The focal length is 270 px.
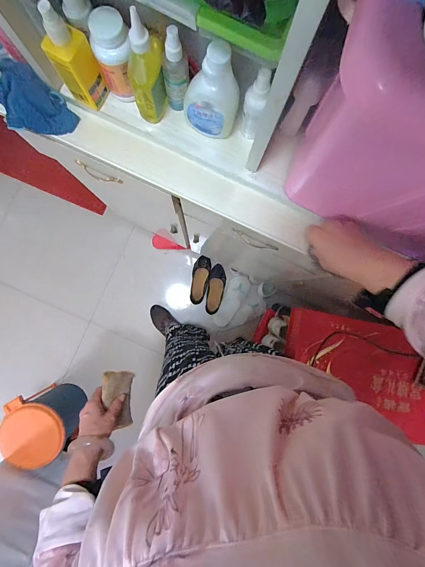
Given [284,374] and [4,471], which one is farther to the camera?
[4,471]

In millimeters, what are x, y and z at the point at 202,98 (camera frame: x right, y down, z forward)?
(-15, -266, 387)

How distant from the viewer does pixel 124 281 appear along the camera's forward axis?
4.538 feet

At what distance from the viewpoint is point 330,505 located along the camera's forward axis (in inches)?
6.51

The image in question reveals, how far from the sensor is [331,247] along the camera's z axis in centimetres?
41.6

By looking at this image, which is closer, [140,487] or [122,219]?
[140,487]

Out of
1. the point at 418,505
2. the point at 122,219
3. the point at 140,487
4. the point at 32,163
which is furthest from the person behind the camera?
the point at 32,163

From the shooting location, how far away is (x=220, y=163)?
1.568 feet

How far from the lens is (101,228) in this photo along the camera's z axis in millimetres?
1339

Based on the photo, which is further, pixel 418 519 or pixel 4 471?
pixel 4 471

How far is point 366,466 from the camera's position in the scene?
0.182m

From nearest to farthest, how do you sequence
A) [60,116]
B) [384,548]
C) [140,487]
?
[384,548], [140,487], [60,116]

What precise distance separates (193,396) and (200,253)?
1009mm

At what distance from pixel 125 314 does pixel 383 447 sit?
1.328 m

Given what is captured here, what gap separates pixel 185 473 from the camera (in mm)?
246

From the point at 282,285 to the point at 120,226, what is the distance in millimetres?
839

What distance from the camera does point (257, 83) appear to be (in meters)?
0.352

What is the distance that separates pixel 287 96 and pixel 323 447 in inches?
16.80

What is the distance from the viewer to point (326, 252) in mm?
425

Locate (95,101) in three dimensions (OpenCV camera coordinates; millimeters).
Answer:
(-195, -303, 445)

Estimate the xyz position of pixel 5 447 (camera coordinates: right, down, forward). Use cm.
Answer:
(-77.4, 61.2, 101.4)

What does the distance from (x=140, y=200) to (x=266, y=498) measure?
127.3 centimetres

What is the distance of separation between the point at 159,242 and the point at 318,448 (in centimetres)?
123.1
